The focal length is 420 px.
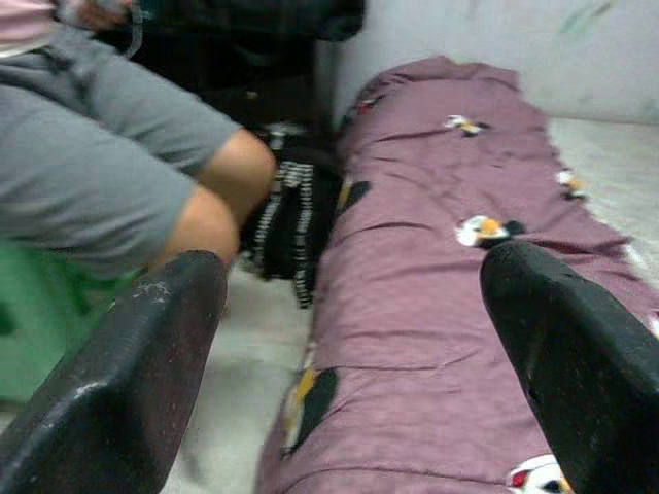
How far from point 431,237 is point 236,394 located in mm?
562

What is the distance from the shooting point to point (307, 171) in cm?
105.3

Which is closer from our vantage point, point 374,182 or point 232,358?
point 374,182

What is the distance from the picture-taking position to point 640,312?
0.578 m

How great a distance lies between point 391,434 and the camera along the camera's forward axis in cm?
41.7

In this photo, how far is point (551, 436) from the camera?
0.077 meters

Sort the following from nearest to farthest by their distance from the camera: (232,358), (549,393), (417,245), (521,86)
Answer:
(549,393) → (417,245) → (232,358) → (521,86)

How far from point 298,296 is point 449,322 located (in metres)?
0.666

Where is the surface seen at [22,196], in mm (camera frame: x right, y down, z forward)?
(-388, -66, 523)

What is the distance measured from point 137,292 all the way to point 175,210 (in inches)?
20.89

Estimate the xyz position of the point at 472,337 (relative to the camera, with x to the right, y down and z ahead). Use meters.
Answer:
(0.174, 0.111, 0.522)

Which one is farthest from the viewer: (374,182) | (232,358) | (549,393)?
(232,358)

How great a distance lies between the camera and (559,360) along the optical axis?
0.072 m

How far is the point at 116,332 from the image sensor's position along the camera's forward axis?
6.3cm

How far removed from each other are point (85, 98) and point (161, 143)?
12.3 centimetres

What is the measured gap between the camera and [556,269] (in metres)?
0.081

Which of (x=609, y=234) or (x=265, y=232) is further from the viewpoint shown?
(x=265, y=232)

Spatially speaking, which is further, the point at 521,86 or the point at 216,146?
the point at 521,86

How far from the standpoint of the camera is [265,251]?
3.733ft

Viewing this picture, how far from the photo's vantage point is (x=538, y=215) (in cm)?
76.6

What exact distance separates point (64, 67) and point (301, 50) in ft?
1.691

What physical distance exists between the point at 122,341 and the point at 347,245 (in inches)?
25.72

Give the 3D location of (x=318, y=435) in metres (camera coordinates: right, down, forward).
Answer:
(-0.014, 0.199, 0.445)
